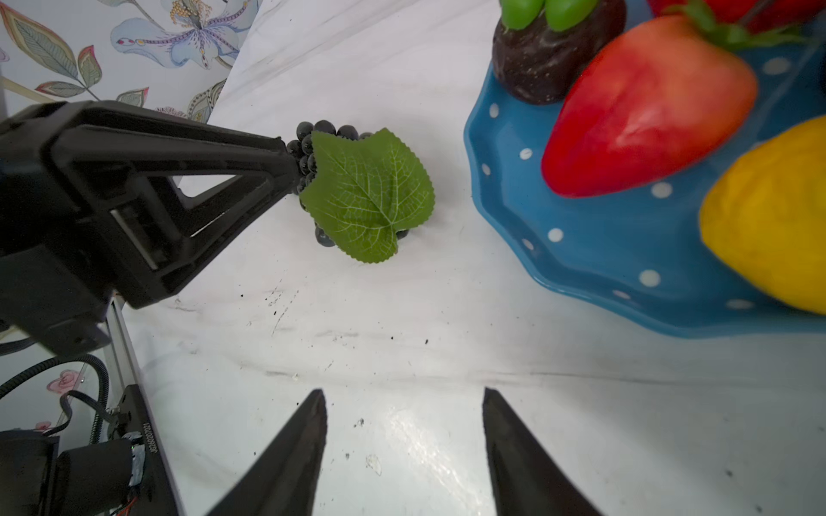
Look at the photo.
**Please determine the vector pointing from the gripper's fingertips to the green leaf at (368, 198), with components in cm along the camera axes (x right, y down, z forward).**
(-1.9, -7.4, 5.4)

